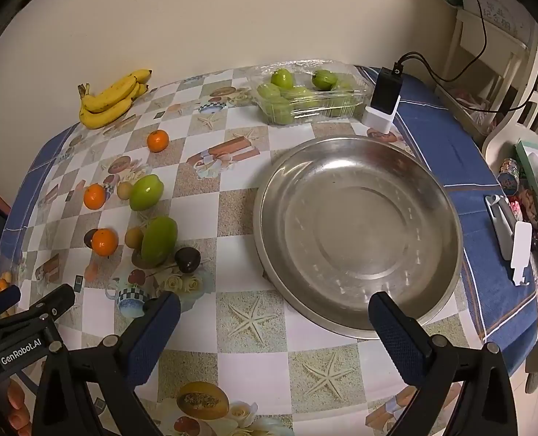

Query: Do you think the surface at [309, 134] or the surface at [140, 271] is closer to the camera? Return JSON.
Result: {"value": "surface at [140, 271]"}
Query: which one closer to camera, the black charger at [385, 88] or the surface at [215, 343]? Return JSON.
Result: {"value": "surface at [215, 343]"}
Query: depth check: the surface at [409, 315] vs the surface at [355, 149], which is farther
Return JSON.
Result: {"value": "surface at [355, 149]"}
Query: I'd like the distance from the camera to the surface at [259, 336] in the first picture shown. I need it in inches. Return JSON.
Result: {"value_in": 7.3}
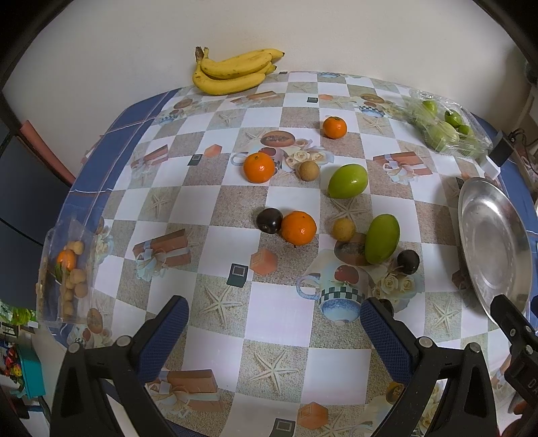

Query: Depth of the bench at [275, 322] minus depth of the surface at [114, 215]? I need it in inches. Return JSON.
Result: {"value_in": -3.4}
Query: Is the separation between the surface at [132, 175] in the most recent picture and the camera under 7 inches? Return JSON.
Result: {"value": false}
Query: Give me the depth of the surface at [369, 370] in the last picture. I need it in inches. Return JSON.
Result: {"value_in": 6.3}
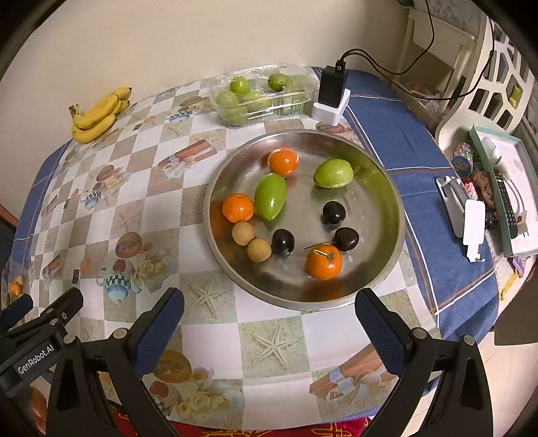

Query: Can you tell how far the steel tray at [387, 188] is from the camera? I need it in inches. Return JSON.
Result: {"value_in": 8.8}
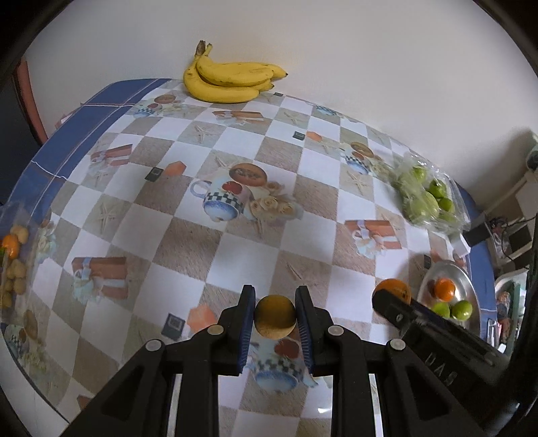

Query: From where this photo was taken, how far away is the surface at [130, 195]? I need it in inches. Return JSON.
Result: {"value_in": 8.8}
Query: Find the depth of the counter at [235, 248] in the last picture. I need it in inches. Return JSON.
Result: {"value_in": 8.8}
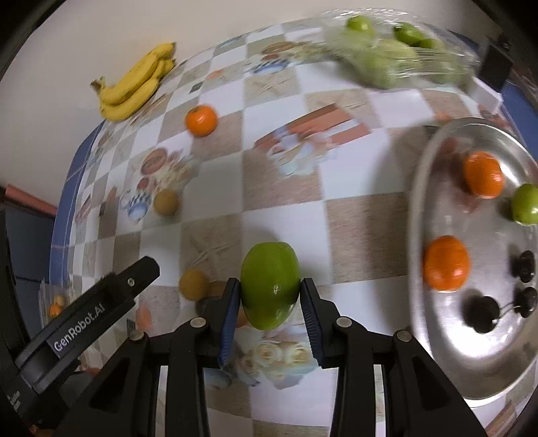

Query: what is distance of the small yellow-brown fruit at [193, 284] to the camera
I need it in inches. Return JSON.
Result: {"value_in": 5.8}
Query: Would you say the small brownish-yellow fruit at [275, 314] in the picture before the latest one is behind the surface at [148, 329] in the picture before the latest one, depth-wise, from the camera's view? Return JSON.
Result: {"value": false}
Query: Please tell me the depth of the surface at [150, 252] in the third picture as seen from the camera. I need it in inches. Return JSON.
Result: {"value_in": 9.3}
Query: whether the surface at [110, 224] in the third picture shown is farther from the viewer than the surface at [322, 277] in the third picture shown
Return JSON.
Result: {"value": true}
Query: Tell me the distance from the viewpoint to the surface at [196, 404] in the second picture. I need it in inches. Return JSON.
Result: {"value_in": 6.3}
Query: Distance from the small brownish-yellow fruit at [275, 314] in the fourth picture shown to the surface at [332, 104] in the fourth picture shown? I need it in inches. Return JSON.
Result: {"value_in": 18.7}
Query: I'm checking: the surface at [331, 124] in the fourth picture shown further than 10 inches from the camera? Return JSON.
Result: {"value": true}
